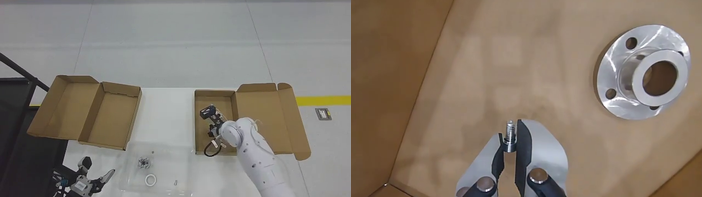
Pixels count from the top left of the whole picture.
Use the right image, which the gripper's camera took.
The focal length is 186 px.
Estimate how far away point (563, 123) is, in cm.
12.6
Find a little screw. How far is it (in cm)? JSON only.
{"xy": [509, 131], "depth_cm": 11.9}
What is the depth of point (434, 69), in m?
0.123
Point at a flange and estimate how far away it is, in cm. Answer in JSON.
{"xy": [641, 76], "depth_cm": 9.4}
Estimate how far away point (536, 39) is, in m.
0.109
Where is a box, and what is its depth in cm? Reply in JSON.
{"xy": [403, 84], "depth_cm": 10.8}
